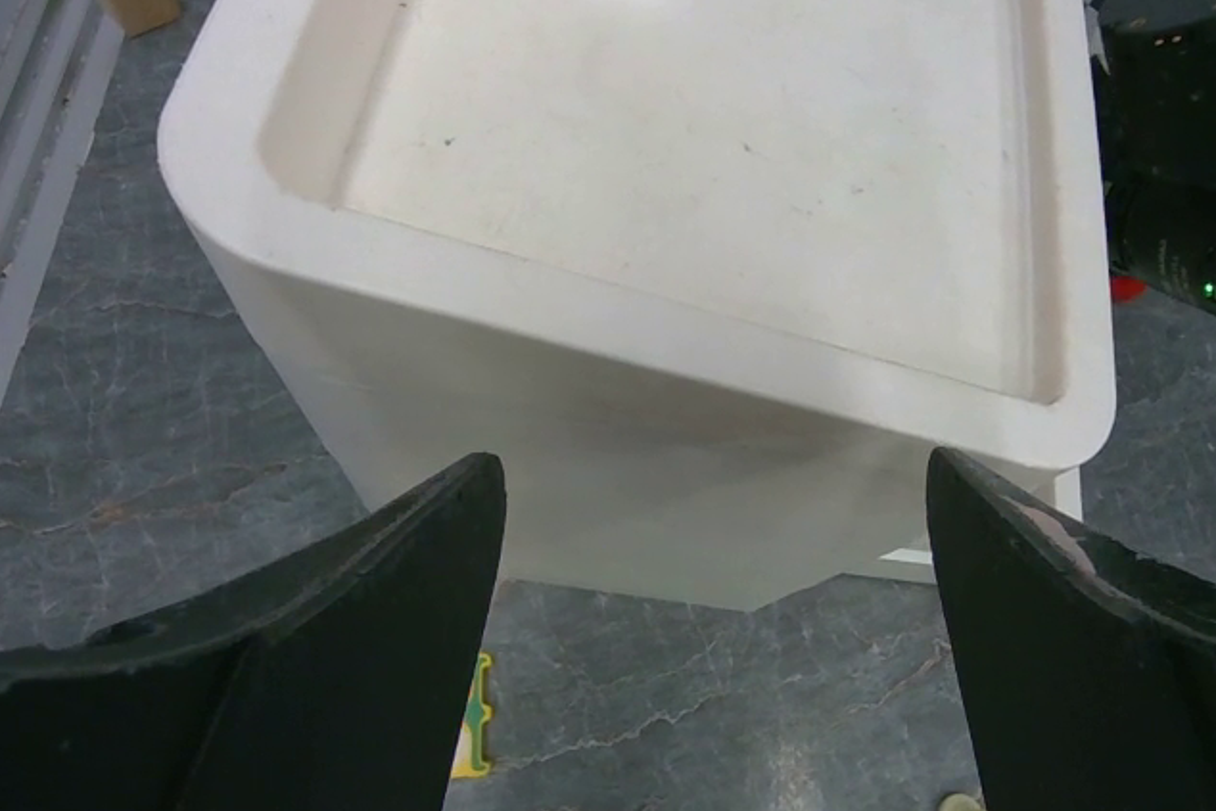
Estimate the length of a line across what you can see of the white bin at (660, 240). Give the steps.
Real size ≈ 19.1 cm
Edges: (210, 256), (1103, 256)
Size in pixels = 1103 - 210 = 893 px
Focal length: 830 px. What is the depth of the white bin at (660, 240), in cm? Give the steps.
Distance from the camera = focal length * real size / size in pixels = 830 * 19.1 / 893 = 17.8 cm
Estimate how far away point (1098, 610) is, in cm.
8.2
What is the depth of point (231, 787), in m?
0.065
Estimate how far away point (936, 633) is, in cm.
41.7
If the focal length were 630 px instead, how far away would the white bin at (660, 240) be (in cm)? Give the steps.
Distance from the camera = focal length * real size / size in pixels = 630 * 19.1 / 893 = 13.5 cm
